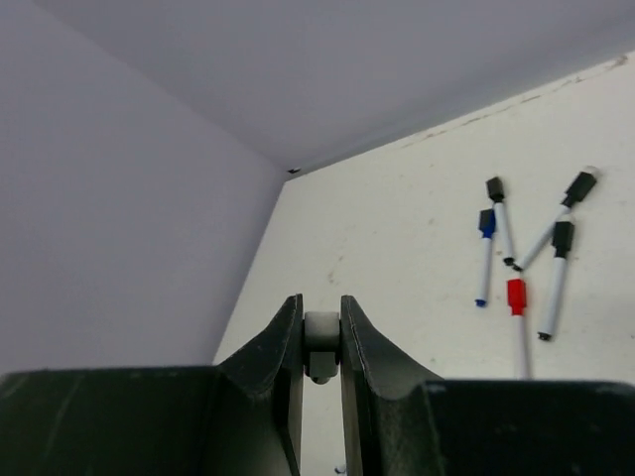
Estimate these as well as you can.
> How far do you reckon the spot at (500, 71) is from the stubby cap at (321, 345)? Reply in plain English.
The real-world distance between the spot at (500, 71) and the stubby cap at (321, 345) is approximately 18.3 inches.
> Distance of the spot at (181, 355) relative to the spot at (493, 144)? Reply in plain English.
distance from the spot at (493, 144) to the spot at (181, 355) is roughly 26.6 inches
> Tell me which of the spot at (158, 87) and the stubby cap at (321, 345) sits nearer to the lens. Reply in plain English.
Of the stubby cap at (321, 345) and the spot at (158, 87), the one nearer the lens is the stubby cap at (321, 345).
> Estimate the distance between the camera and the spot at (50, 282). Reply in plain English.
The distance between the camera and the spot at (50, 282) comes out to 25.9 inches.
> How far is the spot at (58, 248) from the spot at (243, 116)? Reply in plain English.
The estimated distance from the spot at (243, 116) to the spot at (58, 248) is 16.1 inches.
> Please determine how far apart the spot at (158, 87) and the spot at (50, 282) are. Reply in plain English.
Going straight from the spot at (158, 87) to the spot at (50, 282) covers 16.4 inches.
